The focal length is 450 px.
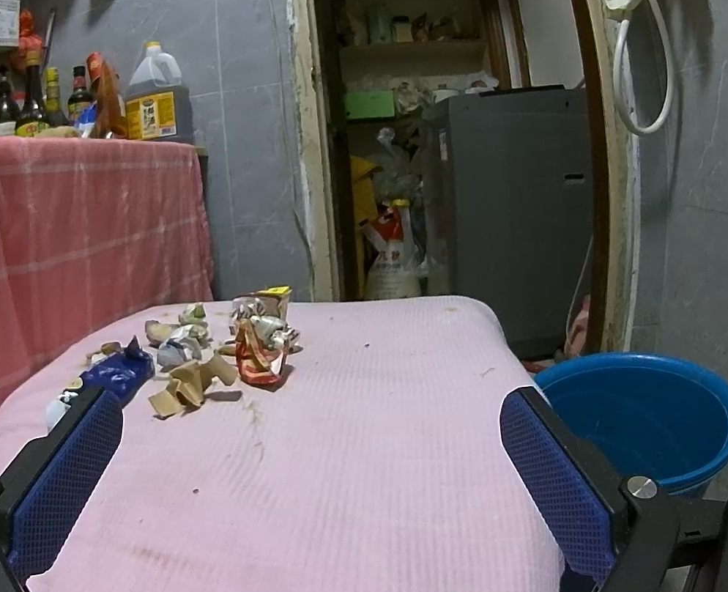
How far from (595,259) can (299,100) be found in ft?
2.71

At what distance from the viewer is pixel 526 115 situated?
1211 mm

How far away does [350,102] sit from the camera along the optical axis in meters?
1.92

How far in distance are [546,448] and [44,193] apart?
20.29 inches

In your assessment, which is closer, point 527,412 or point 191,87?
point 527,412

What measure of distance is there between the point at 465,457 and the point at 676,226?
3.100ft

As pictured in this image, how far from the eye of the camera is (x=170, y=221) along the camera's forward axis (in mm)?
722

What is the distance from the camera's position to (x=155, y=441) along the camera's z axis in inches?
10.30

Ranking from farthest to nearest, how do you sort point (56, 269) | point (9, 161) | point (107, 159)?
point (107, 159) > point (56, 269) > point (9, 161)

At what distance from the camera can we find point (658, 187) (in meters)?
0.88

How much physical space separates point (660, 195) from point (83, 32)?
146.1 centimetres

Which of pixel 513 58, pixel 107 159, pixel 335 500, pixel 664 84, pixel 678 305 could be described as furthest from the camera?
pixel 513 58

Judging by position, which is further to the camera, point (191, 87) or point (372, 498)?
point (191, 87)

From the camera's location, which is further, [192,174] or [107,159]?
[192,174]

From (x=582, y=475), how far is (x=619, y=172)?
1043 mm

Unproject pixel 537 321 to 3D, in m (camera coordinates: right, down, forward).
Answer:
(0.565, 0.088, 1.384)

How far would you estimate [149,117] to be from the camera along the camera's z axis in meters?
0.80

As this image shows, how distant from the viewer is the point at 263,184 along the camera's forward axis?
3.024 feet

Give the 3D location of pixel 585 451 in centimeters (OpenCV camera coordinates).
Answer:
(4.7, 3.3, 8.2)

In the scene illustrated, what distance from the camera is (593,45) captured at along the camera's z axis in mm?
861

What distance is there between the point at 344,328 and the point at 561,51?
1.52 meters

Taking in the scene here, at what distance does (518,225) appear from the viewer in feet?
4.26

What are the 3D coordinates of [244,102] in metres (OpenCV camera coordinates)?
(-0.249, -0.412, 0.872)
